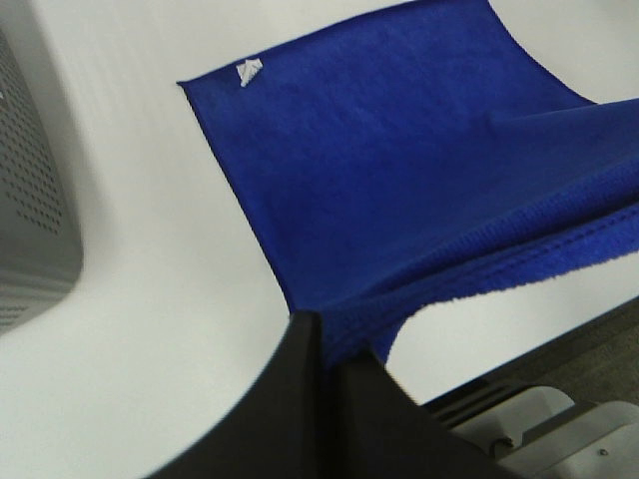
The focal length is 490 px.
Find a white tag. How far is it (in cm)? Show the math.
Position in the image: (248, 72)
Edge pixels: (239, 77), (258, 59)
Apparent size = √((258 − 239)² + (77 − 59)²) = 26 px
True size ≈ 2.7 cm
Depth = focal length × true size / apparent size = 490 × 2.7 / 26 = 50.9 cm
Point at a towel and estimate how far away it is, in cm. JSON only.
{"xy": [399, 170], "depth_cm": 48.4}
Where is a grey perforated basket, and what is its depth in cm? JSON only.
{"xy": [30, 220], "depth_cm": 32.6}
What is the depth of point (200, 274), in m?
0.440
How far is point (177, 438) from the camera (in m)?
0.408
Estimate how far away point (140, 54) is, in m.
0.485
